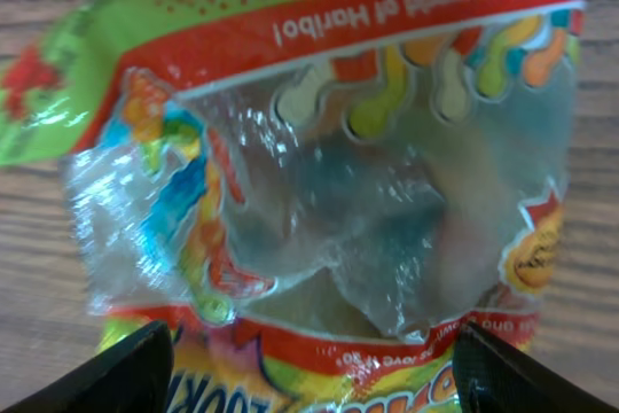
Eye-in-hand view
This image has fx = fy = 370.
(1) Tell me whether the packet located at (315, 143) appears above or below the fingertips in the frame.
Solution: Above.
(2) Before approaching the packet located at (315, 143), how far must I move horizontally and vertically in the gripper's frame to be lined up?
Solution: Right by 0.1cm / up by 4.8cm.
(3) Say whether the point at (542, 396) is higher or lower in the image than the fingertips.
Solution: Lower.
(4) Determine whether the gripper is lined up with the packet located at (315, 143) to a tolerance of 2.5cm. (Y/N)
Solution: N.
